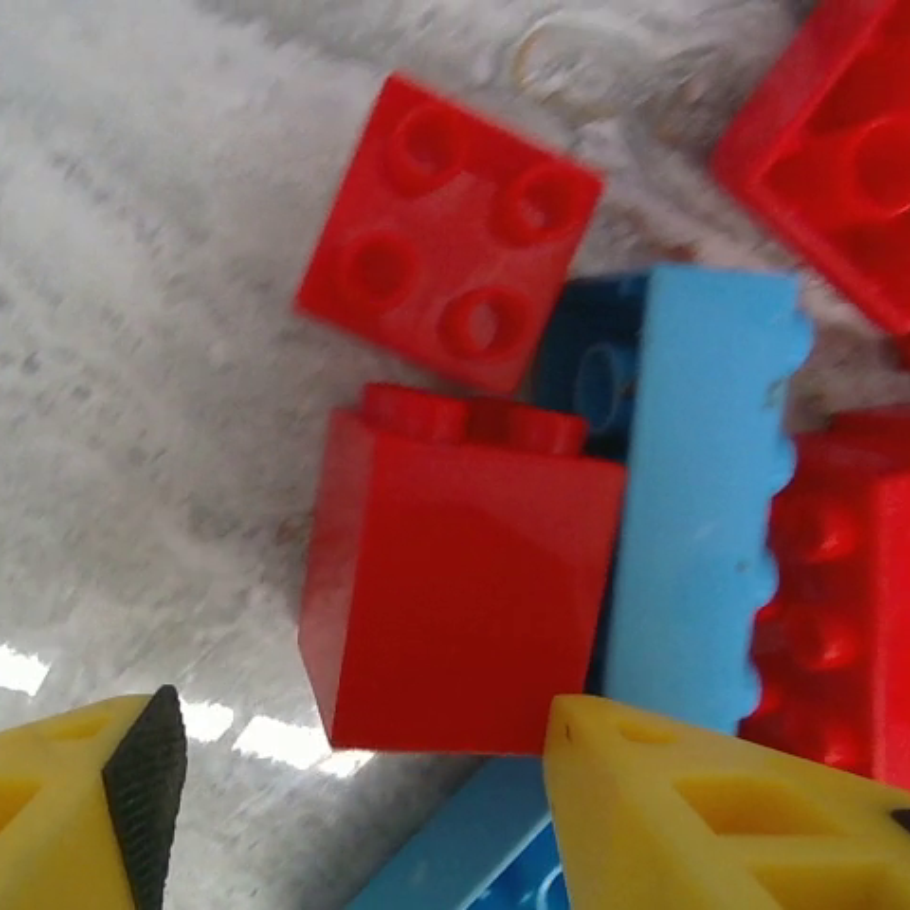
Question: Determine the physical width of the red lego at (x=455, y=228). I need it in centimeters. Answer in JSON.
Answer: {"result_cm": 3.1}

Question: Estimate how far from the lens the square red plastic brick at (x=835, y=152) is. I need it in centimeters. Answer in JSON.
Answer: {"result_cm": 9.3}

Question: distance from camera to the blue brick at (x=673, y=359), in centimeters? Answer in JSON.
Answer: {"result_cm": 8.7}

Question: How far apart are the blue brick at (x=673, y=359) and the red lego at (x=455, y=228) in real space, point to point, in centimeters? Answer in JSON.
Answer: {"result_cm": 3.1}

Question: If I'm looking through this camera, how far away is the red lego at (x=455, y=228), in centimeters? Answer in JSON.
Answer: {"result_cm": 9.4}

